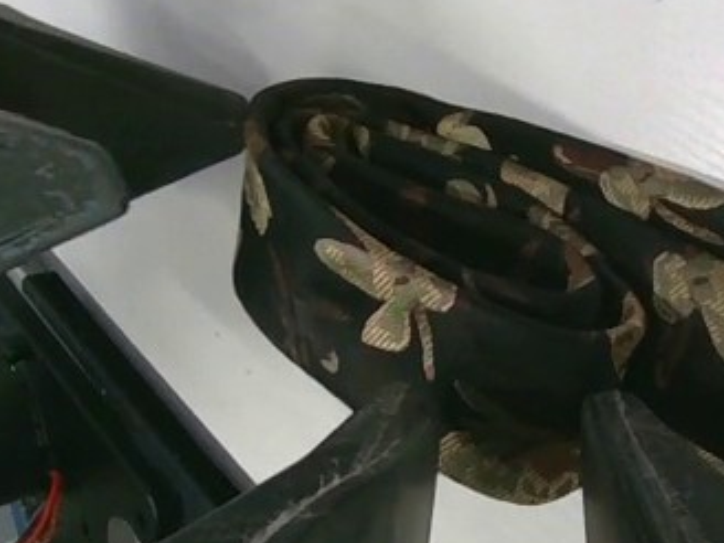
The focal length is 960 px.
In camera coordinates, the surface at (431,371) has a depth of 15.4 cm.
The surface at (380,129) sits 20.0 cm from the camera.
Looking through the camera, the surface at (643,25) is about 16.4 cm away.
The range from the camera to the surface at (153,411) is 35.1 cm.
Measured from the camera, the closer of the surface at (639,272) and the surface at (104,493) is the surface at (639,272).
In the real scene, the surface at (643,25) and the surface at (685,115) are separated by 1.8 cm, point to point.
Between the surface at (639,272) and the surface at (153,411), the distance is 23.1 cm.
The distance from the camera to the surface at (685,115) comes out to 16.0 cm.
